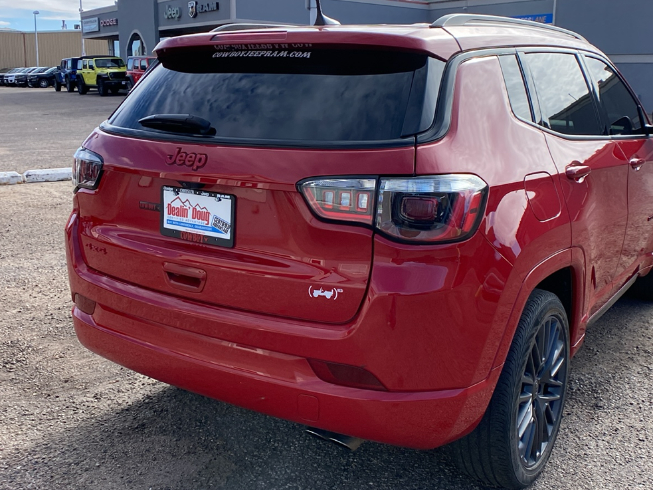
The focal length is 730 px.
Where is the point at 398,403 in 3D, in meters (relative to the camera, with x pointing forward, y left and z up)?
(2.26, -0.23, -0.49)

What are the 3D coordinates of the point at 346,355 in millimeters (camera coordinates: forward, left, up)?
(2240, -62, -337)

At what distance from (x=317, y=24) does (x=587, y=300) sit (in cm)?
169

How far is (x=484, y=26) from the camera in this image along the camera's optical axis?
2948mm

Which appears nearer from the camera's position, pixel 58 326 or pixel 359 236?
pixel 359 236

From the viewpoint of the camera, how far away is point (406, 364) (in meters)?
2.23

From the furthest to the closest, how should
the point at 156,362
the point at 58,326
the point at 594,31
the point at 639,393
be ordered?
1. the point at 594,31
2. the point at 58,326
3. the point at 639,393
4. the point at 156,362

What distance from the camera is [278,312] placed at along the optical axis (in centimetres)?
236

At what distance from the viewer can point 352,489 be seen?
280 centimetres

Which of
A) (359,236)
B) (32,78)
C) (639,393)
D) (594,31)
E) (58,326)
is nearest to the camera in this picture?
(359,236)

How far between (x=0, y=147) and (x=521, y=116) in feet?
45.3

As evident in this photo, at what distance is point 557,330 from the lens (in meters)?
2.88

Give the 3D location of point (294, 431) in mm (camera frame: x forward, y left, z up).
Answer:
(3265, 139, -825)

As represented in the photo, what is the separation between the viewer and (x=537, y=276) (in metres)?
2.52

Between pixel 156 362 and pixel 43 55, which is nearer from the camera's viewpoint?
pixel 156 362

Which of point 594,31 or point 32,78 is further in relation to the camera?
point 32,78

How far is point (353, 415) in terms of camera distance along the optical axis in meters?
2.28

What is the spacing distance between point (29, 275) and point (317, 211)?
3.96 metres

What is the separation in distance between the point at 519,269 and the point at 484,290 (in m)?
0.20

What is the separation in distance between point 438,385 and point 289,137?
3.04 feet

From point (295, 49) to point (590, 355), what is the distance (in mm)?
2585

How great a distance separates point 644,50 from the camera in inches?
1072

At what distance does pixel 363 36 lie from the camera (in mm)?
2429
